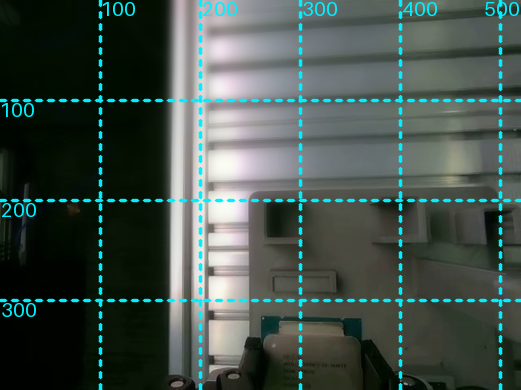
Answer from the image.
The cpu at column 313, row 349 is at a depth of 13.8 centimeters.
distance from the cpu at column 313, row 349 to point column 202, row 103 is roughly 24.7 centimeters
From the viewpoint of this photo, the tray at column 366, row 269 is 28.9 centimeters away.
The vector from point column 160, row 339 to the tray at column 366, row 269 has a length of 111.6 centimeters.
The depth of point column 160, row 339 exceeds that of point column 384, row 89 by 88.8 centimeters.
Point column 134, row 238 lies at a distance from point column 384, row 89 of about 113.0 centimeters.
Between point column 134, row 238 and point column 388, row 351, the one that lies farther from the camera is point column 134, row 238.
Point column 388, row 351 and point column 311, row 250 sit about 11.2 centimeters from each other.
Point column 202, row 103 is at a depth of 31.1 centimeters.
